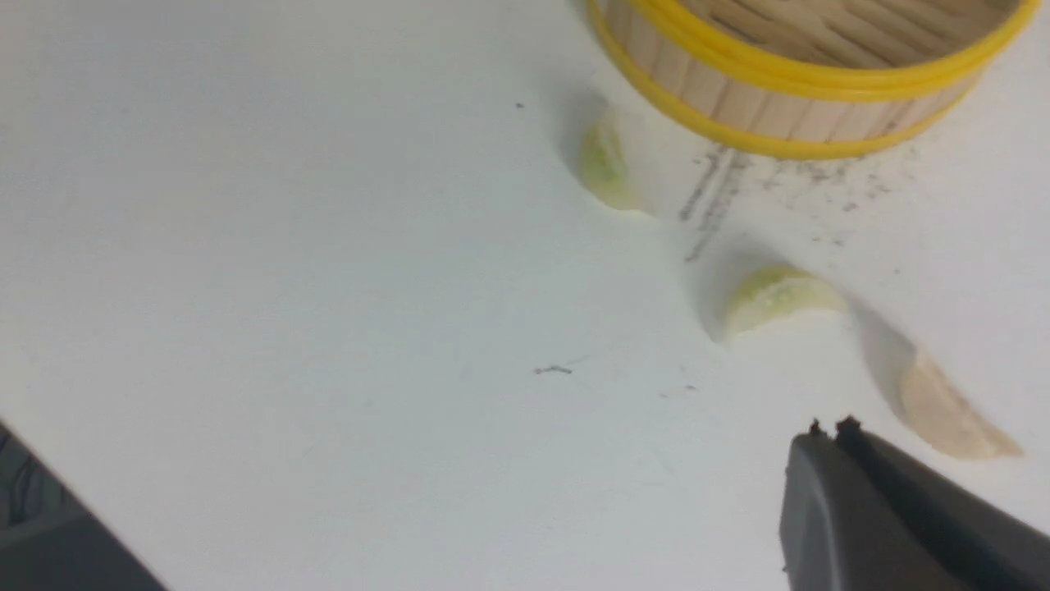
To pick up the beige dumpling located at (946,421), how wide is it across?
=> 26 millimetres
